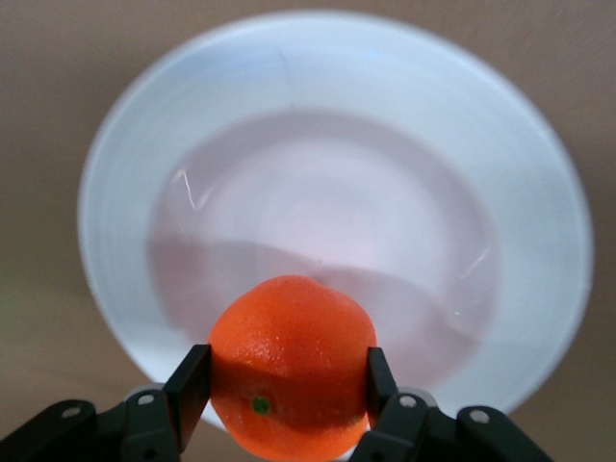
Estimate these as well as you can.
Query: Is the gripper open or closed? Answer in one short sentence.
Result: The gripper is partly open, with its fingers on either side of an orange.
Query: Which of these two is further from the camera: pixel (528, 415), the orange near (293, 367)?
Result: pixel (528, 415)
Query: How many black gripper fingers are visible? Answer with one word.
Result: Two
Query: Find the distance between the plate near (337, 59) and the camera.
Result: 140 millimetres
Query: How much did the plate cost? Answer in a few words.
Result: Can't tell from the photo.
Query: Which of pixel (159, 154) and pixel (239, 416) is at the front, depth-wise?
Result: pixel (239, 416)
Query: How far off is the orange near (293, 367) from pixel (409, 89)?
Result: 112 millimetres
